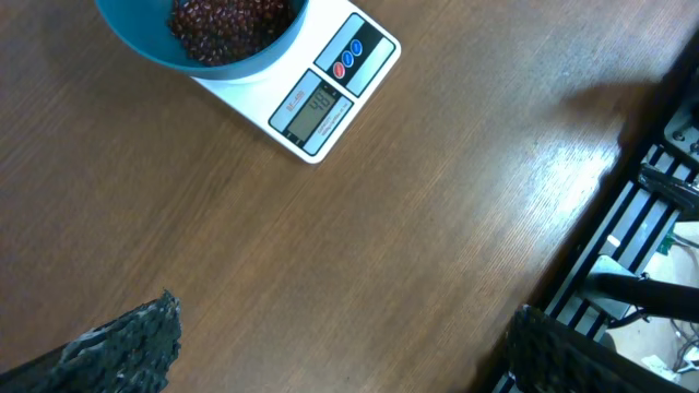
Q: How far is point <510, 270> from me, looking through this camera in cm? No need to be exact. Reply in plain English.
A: Maybe 36 centimetres.
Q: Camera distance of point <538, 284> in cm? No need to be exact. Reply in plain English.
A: Around 36 centimetres.
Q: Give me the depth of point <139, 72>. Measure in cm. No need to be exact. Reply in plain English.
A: That's 36 centimetres.
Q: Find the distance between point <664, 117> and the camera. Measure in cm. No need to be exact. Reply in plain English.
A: Estimated at 37 centimetres.
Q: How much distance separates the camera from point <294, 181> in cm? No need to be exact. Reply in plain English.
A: Close to 36 centimetres.
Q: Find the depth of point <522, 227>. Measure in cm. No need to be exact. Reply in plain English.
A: About 36 centimetres.
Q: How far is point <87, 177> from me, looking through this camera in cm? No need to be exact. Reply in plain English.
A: I'd estimate 35 centimetres.
